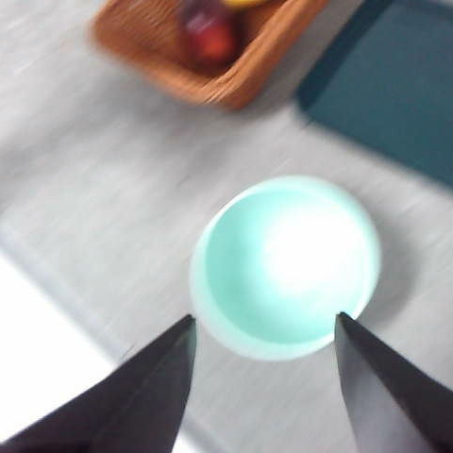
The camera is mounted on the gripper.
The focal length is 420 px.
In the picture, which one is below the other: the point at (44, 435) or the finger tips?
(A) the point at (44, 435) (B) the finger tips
A

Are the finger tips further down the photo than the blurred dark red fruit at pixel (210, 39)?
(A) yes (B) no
A

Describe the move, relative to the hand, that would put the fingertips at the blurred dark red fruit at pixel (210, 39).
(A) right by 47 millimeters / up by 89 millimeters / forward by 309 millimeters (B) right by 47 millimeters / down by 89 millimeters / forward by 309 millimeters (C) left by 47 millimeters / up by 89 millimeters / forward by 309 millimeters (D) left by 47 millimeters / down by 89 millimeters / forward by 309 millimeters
C

